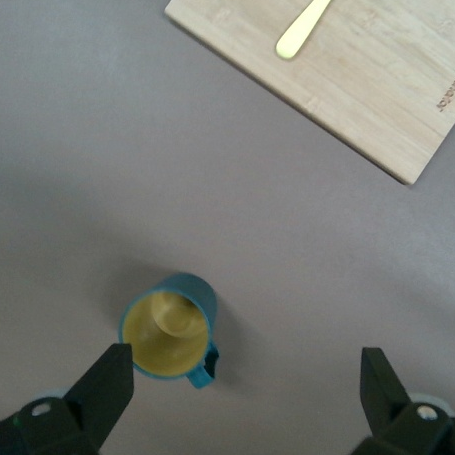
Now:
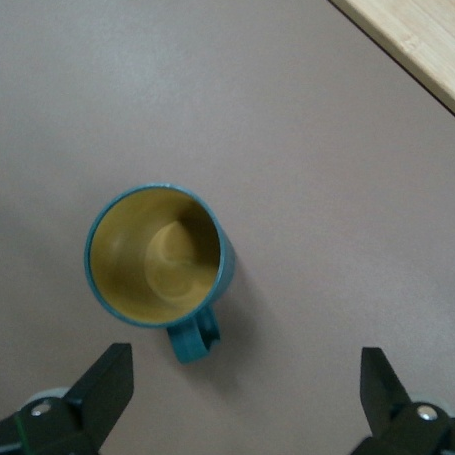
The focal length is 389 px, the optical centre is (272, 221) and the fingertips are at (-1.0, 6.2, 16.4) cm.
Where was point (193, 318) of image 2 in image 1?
[200, 364]
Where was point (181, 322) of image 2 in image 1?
[195, 369]
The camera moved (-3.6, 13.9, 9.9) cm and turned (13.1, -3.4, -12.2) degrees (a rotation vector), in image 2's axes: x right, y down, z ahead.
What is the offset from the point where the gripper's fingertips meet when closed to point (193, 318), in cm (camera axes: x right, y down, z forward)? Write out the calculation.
In image 1: (200, 364)
Lens distortion: small
Without the rotation = (200, 364) rotated by (-13.1, 3.4, 12.2) degrees = (175, 454)
Parallax in y = 454 − 318 = 136 px
Pixels from centre = 454 − 221 = 233 px
Depth = (focal length × move down − pixels from centre × move ahead) ÷ parallax = (389 × 13.9 − 233 × 9.9) ÷ 136 = (5407.1 − 2306.7) ÷ 136 = 3100.4 ÷ 136 = 22.8 cm
Right of the camera = (x − centre x) × depth ÷ focal length = (193 − 272) × 22.8 ÷ 389 = -4.6 cm
Down from the camera = (y − centre y) × depth ÷ focal length = (318 − 221) × 22.8 ÷ 389 = 5.7 cm
From the fingertips = (right, down, depth) − fingertips = (-4.6, 5.7, 22.8) − (-1.0, 6.2, 16.4) = (-3.6, -0.5, 6.4) cm
Between the fingers? no
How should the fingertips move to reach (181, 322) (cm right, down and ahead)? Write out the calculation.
In image 1: (195, 369)
Lens distortion: small
Without the rotation = (195, 369) rotated by (-13.1, 3.4, 12.2) degrees = (168, 459)
Parallax in y = 459 − 322 = 137 px
Pixels from centre = 459 − 221 = 238 px
Depth = (focal length × move down − pixels from centre × move ahead) ÷ parallax = (389 × 13.9 − 238 × 9.9) ÷ 137 = (5407.1 − 2356.2) ÷ 137 = 3050.9 ÷ 137 = 22.3 cm
Right of the camera = (x − centre x) × depth ÷ focal length = (181 − 272) × 22.3 ÷ 389 = -5.2 cm
Down from the camera = (y − centre y) × depth ÷ focal length = (322 − 221) × 22.3 ÷ 389 = 5.8 cm
From the fingertips = (right, down, depth) − fingertips = (-5.2, 5.8, 22.3) − (-1.0, 6.2, 16.4) = (-4.2, -0.4, 5.9) cm
Between the fingers? no
